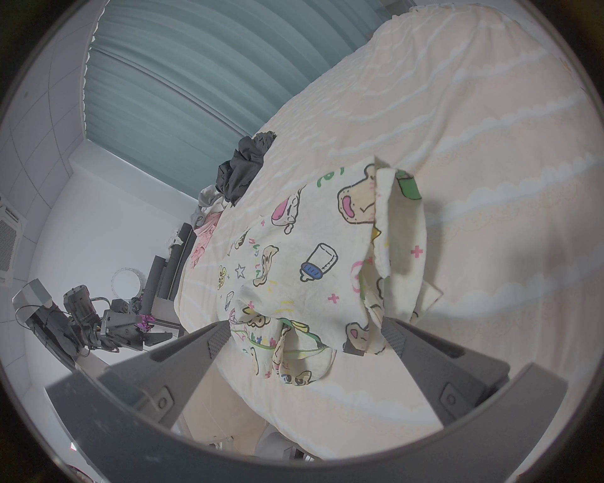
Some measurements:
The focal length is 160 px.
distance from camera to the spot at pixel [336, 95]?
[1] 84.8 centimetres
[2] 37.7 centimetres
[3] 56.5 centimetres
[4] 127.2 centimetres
2
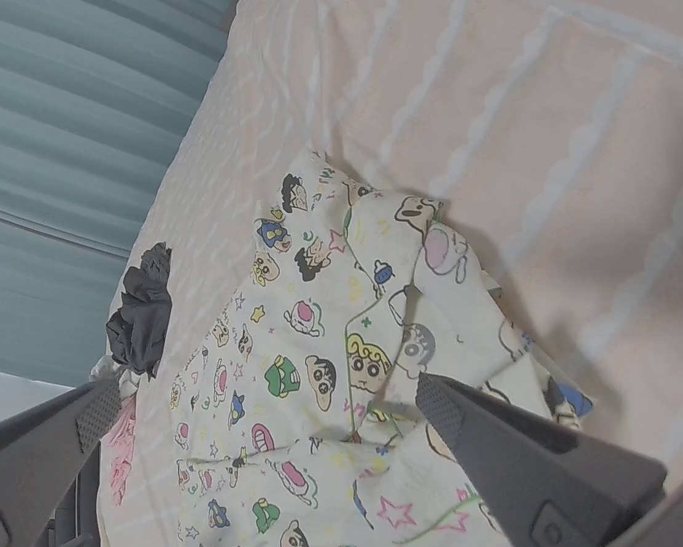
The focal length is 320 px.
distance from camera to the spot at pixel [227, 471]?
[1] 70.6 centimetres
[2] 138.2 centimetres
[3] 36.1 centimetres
3
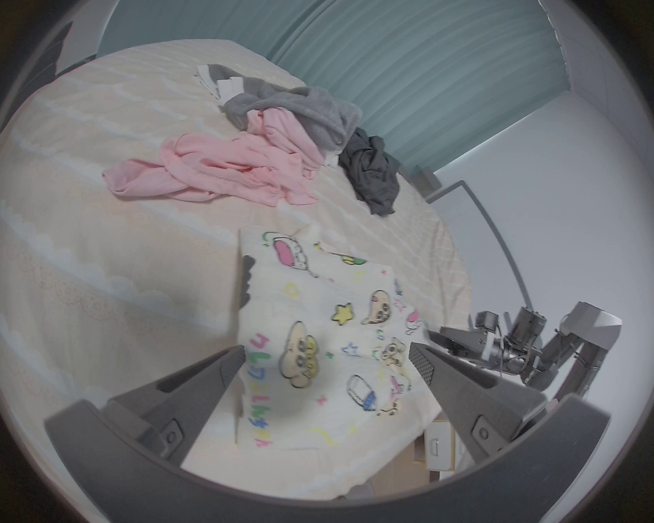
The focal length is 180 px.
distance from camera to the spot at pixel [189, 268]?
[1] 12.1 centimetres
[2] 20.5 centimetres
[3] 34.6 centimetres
1
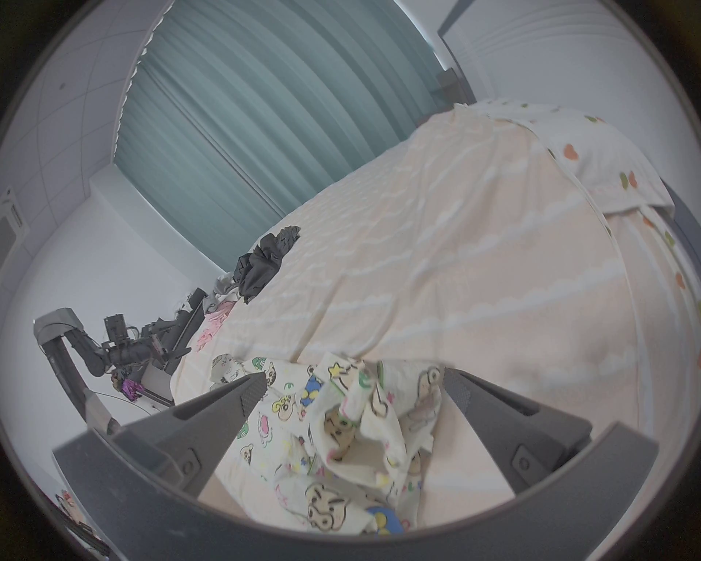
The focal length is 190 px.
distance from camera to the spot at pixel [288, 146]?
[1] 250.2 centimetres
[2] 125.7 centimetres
2
